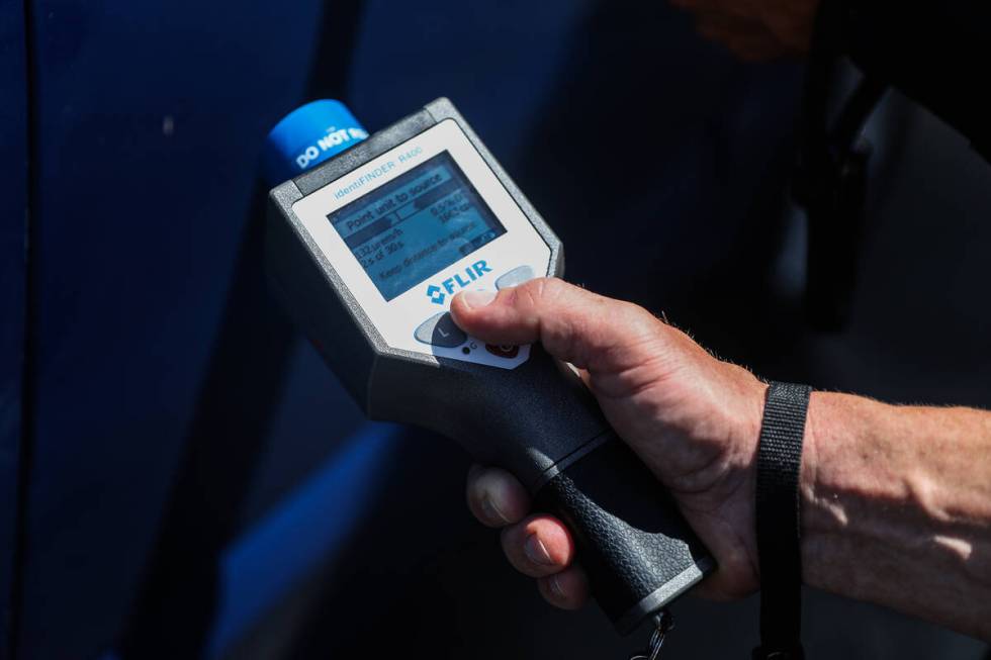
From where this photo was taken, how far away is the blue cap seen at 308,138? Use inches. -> around 25.7 in
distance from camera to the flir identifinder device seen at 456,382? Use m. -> around 0.659 m
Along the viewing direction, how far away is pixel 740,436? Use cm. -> around 69.3 cm
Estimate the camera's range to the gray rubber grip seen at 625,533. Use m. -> around 0.648 m
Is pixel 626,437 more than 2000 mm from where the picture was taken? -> nope
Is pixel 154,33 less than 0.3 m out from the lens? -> nope
